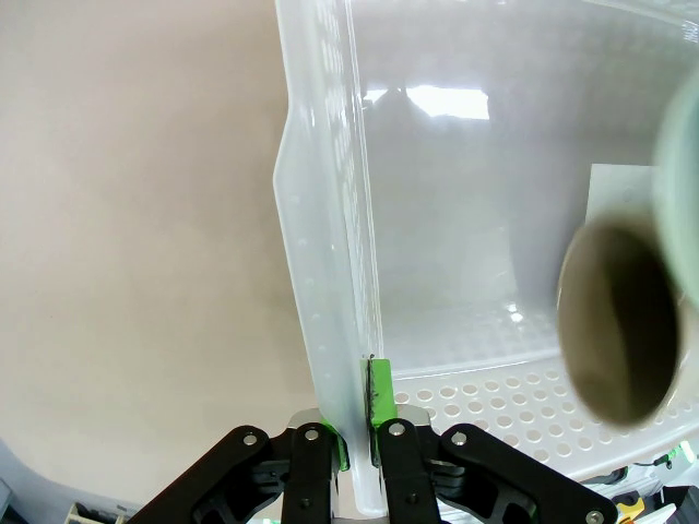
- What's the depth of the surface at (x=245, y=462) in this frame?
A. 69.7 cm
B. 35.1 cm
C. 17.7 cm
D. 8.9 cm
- D.
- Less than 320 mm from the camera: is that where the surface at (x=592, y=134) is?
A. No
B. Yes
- B.
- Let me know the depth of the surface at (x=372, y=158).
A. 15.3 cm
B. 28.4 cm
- A.
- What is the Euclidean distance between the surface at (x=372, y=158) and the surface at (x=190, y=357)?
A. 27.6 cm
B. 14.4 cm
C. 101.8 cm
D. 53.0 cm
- B.
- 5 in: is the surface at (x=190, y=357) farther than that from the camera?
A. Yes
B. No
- A.
